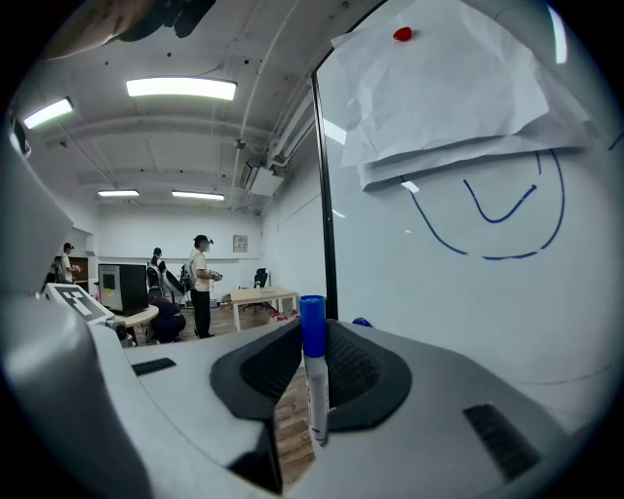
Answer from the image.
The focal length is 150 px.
nearer of the spot at pixel 360,263 and the spot at pixel 301,333 ... The spot at pixel 301,333
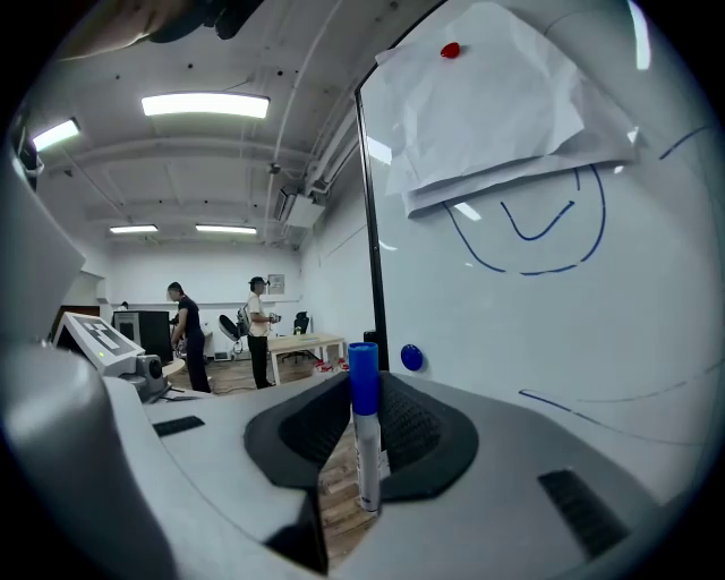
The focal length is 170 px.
nearer of the spot at pixel 244,220 and the blue cap at pixel 363,380 ... The blue cap at pixel 363,380
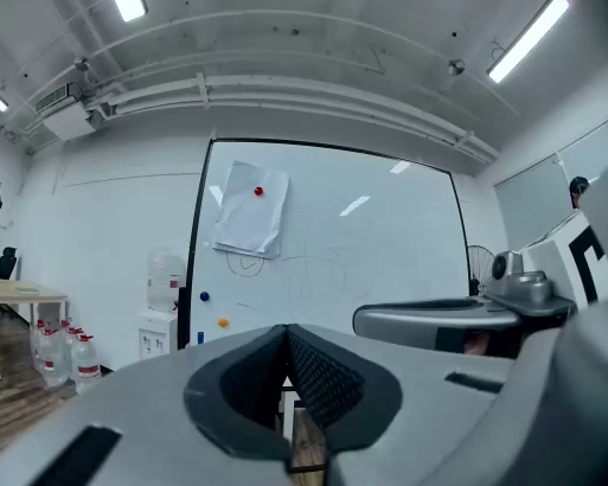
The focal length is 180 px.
nearer of the board at pixel 376,244 and the spot at pixel 257,117 ... The board at pixel 376,244
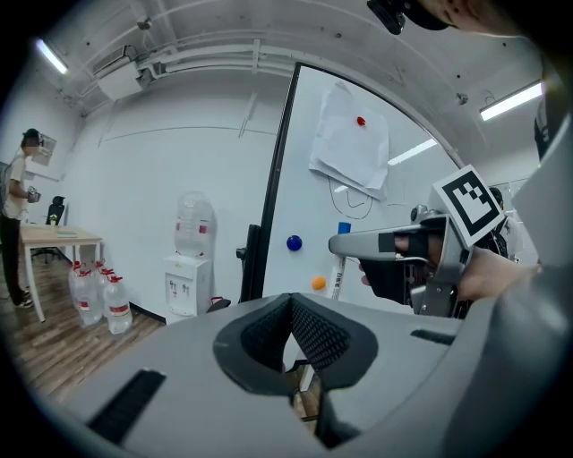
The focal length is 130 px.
nearer of the spot at pixel 280,255 and the marker at pixel 339,269 ... The marker at pixel 339,269
